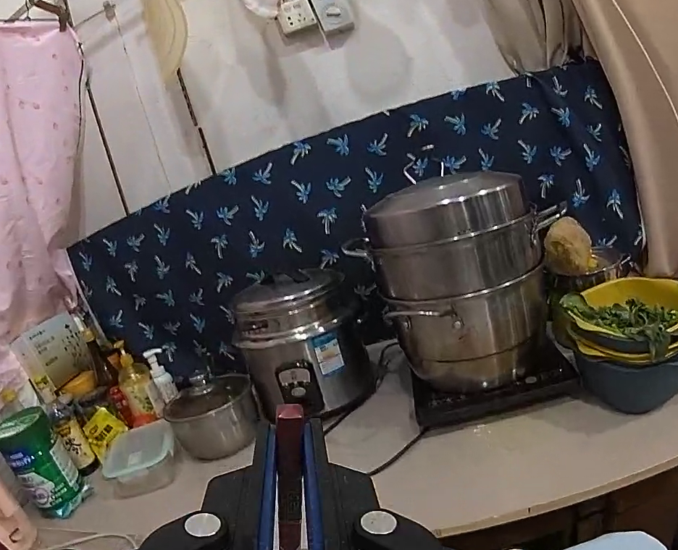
[request] In this image, is the spot at pixel column 262, row 48 over 72 centimetres away from the camera? Write 1 for yes and 0 for no.
[reply] 1
[request] Could you estimate how far the spot at pixel column 571, row 335 is from the camera?
[reply] about 63.3 centimetres
[request] Checking: how far is the spot at pixel column 407, row 154 from the spot at pixel column 262, row 48?
[reply] about 47.3 centimetres
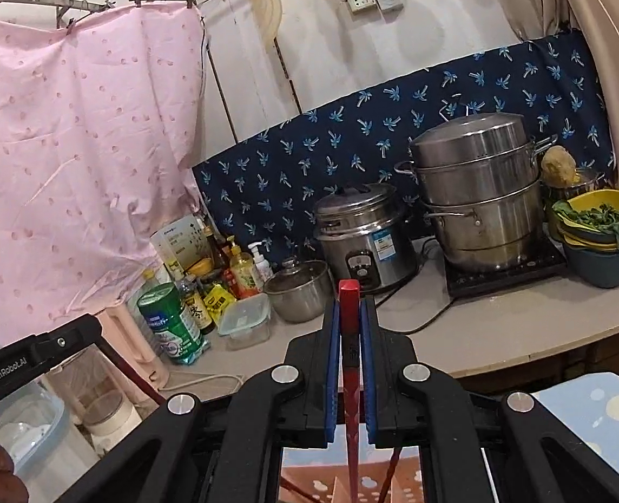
[request] In this image, is the spot at pixel column 227, row 38 over 65 centimetres away from the camera? Write 1 for yes and 0 for no.
[reply] 1
[request] Could you estimate how far the spot at pixel column 612, row 134 is from the camera?
[reply] about 60.7 centimetres
[request] Checking: how far is the spot at pixel column 612, row 134 from the spot at pixel column 227, row 38?
[reply] about 137.4 centimetres
